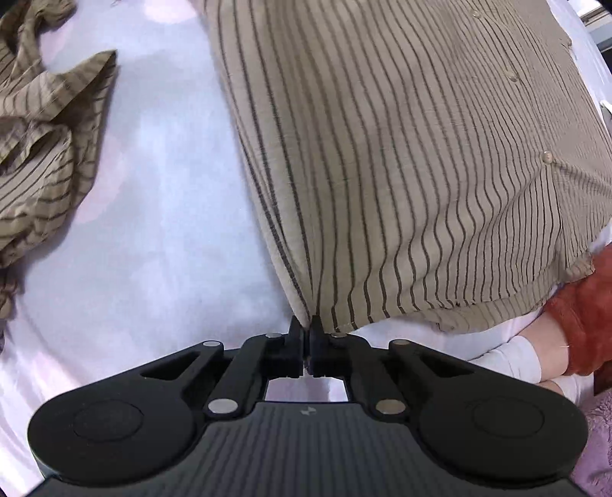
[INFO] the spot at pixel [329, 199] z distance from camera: 0.171 m.
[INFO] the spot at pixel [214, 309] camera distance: 0.178 m.
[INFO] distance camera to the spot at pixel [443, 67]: 0.177 m.
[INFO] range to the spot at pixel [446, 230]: 0.191 m.
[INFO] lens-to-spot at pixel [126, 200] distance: 0.164 m.
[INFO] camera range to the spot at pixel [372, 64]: 0.164 m.
